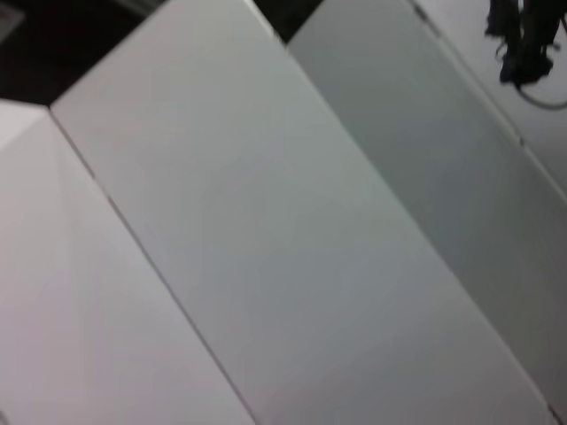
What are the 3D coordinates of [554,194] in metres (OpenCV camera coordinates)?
(0.587, -0.044, 1.158)

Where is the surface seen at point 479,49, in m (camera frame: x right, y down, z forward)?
(0.436, -0.359, 1.177)

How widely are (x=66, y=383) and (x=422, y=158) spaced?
0.914 metres

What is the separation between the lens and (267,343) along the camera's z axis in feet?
2.707

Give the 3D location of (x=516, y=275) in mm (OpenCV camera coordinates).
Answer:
(519, 132, 1181)

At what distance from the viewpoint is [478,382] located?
785 mm

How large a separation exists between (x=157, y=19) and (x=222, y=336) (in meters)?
0.501

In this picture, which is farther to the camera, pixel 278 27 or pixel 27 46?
pixel 278 27

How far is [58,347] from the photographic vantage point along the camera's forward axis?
0.614 m

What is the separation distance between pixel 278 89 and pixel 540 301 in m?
0.767

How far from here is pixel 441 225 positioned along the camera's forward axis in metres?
1.232

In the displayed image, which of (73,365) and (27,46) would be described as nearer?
(73,365)

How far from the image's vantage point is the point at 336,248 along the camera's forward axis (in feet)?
2.619

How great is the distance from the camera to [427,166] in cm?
123.6

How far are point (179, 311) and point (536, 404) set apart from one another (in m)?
0.539

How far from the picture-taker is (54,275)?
67.3 cm

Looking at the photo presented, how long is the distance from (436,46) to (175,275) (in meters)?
0.781

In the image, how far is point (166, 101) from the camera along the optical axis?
0.841 meters

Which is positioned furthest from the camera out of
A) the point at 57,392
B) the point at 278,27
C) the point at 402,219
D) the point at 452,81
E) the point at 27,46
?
the point at 278,27

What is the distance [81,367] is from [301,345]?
324 millimetres

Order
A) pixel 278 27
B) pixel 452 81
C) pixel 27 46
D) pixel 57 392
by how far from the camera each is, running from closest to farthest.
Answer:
pixel 57 392 → pixel 452 81 → pixel 27 46 → pixel 278 27

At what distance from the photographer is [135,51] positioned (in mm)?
848

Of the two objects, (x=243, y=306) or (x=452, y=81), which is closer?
(x=243, y=306)
